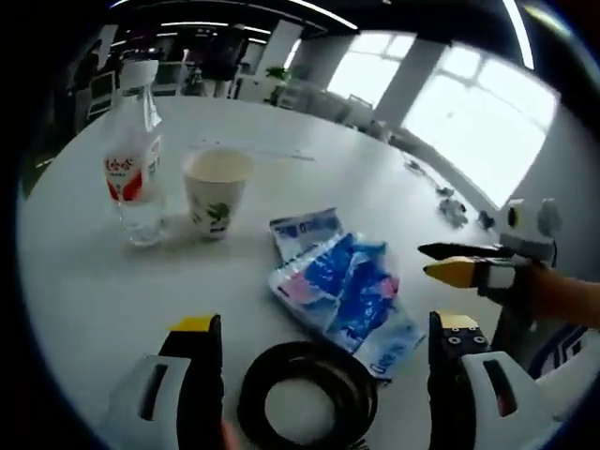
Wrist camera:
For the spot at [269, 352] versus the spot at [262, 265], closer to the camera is the spot at [269, 352].
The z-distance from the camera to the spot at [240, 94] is two hundred seventeen centimetres.
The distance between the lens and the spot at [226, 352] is thirteen centimetres.
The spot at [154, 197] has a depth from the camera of thirteen centimetres.
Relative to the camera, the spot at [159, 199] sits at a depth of fourteen centimetres.
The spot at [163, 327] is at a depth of eleven centimetres.
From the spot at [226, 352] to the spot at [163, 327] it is six centimetres.
